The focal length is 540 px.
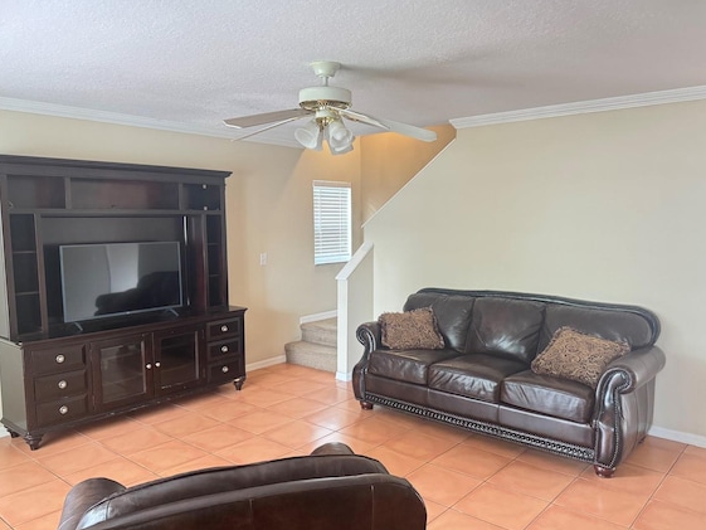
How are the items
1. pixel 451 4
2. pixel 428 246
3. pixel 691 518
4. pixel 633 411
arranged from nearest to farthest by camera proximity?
1. pixel 451 4
2. pixel 691 518
3. pixel 633 411
4. pixel 428 246

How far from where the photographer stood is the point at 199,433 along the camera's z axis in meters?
4.06

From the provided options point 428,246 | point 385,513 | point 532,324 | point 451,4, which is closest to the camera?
point 385,513

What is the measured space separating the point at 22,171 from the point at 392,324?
296 centimetres

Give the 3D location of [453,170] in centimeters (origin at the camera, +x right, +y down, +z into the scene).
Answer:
(93, -87, 499)

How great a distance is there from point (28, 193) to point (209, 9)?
8.56ft

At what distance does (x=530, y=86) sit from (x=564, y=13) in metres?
1.32

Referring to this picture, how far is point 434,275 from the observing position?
519 cm

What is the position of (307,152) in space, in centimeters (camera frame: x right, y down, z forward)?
(-52, -128, 622)

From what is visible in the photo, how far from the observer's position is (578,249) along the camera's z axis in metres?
4.28

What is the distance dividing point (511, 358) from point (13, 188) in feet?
12.9

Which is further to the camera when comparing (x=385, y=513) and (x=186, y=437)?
(x=186, y=437)

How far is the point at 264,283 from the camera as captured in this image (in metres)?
5.82

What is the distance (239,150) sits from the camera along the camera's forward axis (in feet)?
18.0

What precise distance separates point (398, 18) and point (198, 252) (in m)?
3.25

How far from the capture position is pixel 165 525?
1252 mm

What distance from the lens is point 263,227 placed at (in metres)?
5.76

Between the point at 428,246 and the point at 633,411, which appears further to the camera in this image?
the point at 428,246

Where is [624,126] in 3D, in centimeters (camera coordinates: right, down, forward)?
(200, -102, 400)

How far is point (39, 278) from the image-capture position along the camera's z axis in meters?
3.90

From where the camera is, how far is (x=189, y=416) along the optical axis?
4.43 metres

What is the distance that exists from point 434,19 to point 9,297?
335 cm
